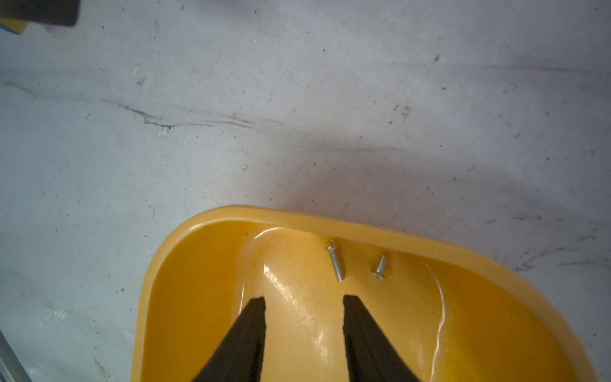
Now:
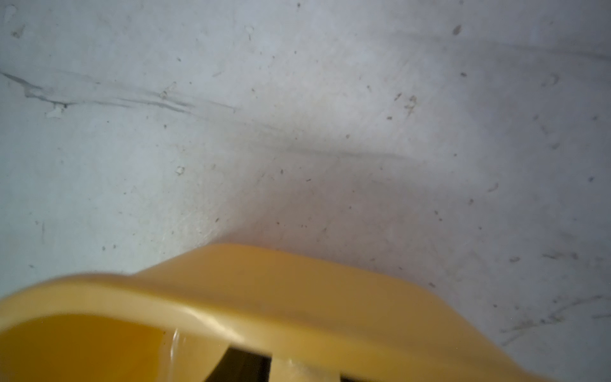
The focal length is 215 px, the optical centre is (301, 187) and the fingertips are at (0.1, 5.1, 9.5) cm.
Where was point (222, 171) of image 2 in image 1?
[273, 165]
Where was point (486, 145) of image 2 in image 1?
[463, 137]
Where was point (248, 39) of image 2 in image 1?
[289, 75]
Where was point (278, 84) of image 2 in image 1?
[311, 104]
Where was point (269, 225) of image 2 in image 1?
[306, 202]
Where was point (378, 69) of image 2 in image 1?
[381, 89]
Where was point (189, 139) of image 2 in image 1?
[251, 145]
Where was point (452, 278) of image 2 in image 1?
[444, 236]
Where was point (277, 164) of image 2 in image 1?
[311, 159]
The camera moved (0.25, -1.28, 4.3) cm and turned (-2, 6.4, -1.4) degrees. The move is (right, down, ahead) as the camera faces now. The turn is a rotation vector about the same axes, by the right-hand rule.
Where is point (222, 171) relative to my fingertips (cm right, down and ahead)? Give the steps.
Same point in image 1: (273, 165)
Lens distortion: small
Without the rotation = (273, 165) rotated by (2, -6.4, 1.4) degrees = (249, 156)
Parallax in x = 249 − 222 = 27 px
Pixels from centre = 249 − 301 = -52 px
Depth = (focal length × move right − pixels from centre × move ahead) ÷ parallax = (215 × 0.25 − (-52) × 4.3) ÷ 27 = (53.75 − (-223.6)) ÷ 27 = 277.35 ÷ 27 = 10.3 cm
Right of the camera = (x − centre x) × depth ÷ focal length = (222 − 301) × 10.3 ÷ 215 = -3.8 cm
Down from the camera = (y − centre y) × depth ÷ focal length = (171 − 187) × 10.3 ÷ 215 = -0.8 cm
From the fingertips = (right, down, depth) − fingertips = (-3.8, -0.8, 10.3) − (0.1, 5.1, 9.5) = (-3.9, -5.9, 0.8) cm
Between the fingers? no
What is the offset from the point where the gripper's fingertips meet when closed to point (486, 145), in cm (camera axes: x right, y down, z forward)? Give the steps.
Same point in image 1: (463, 137)
Lens distortion: small
Without the rotation = (463, 137) rotated by (2, -6.4, 1.4) degrees = (430, 136)
Parallax in x = 430 − 486 = -56 px
Pixels from centre = 430 − 301 = 129 px
Depth = (focal length × move right − pixels from centre × move ahead) ÷ parallax = (215 × 0.25 − 129 × 4.3) ÷ (-56) = (53.75 − 554.7) ÷ (-56) = -500.95 ÷ (-56) = 8.9 cm
Right of the camera = (x − centre x) × depth ÷ focal length = (486 − 301) × 8.9 ÷ 215 = 7.7 cm
Down from the camera = (y − centre y) × depth ÷ focal length = (145 − 187) × 8.9 ÷ 215 = -1.7 cm
From the fingertips = (right, down, depth) − fingertips = (7.7, -1.7, 8.9) − (0.1, 5.1, 9.5) = (7.6, -6.8, -0.6) cm
Between the fingers? no
